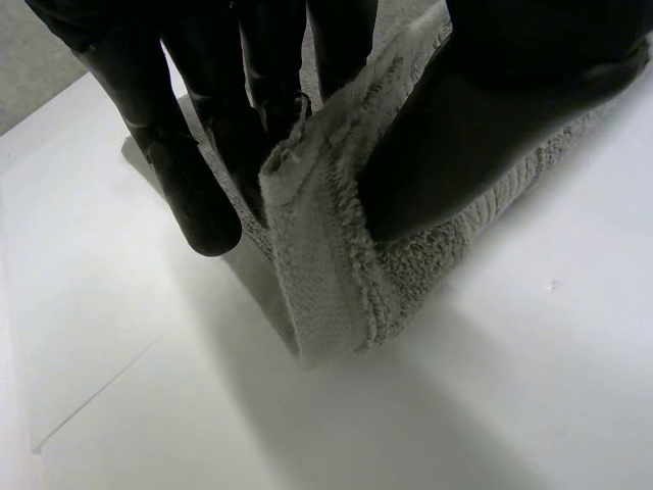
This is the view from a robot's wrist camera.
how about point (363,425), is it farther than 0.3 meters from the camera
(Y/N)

N

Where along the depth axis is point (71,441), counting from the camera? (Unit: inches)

8.1 inches

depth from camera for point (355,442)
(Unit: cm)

15.7 centimeters

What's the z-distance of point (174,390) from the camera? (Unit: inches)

7.9 inches

